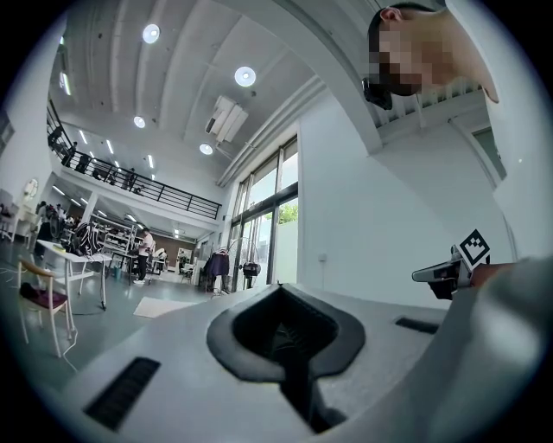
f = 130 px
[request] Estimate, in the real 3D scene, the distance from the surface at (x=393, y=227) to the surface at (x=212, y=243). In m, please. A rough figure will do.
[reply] 5.9 m
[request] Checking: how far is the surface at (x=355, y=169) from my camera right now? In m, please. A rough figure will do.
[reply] 1.4 m
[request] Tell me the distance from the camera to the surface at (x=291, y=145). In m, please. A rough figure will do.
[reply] 3.5 m
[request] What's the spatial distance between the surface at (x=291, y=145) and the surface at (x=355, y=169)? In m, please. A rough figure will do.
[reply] 2.6 m
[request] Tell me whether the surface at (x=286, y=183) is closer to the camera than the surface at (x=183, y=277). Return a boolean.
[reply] true
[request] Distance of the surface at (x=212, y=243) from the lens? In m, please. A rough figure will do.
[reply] 5.3 m
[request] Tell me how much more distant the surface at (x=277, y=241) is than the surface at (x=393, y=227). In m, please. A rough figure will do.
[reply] 1.7 m
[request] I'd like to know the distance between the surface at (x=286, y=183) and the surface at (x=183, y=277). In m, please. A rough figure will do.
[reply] 6.3 m
